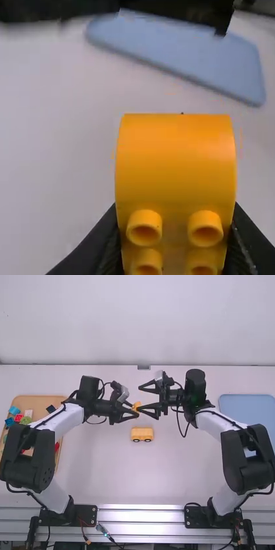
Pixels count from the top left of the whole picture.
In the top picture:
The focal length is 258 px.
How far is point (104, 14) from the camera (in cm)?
10.1
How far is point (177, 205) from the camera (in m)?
0.070
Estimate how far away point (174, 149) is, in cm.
7.1
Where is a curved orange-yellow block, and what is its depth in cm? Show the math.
Location: (176, 156)
Edge pixels: (115, 194), (235, 194)
Apparent size = 235 - 115 = 120 px
Actual size ≈ 3.3 cm
Distance from the camera = focal length × actual size / apparent size = 258 × 3.3 / 120 = 7.1 cm
